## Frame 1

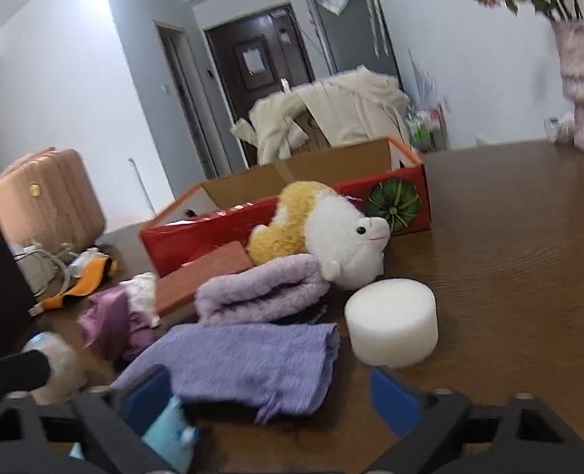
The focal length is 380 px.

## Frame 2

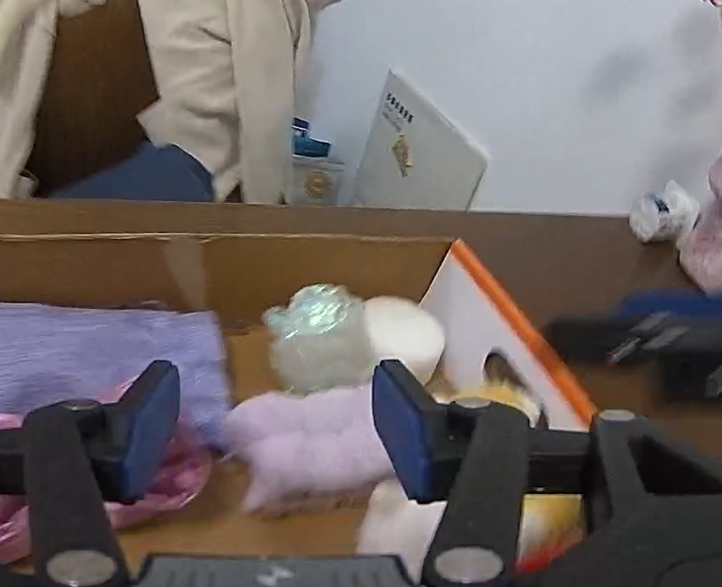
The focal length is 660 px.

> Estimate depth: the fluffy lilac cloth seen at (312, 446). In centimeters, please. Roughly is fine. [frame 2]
31 centimeters
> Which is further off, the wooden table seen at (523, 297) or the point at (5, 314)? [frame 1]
the point at (5, 314)
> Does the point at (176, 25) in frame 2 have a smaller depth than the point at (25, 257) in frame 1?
nope
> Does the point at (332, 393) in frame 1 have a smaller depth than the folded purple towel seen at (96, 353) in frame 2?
yep
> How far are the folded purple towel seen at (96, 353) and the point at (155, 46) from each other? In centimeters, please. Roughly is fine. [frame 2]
69 centimeters
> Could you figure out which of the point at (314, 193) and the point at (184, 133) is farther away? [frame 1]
the point at (184, 133)
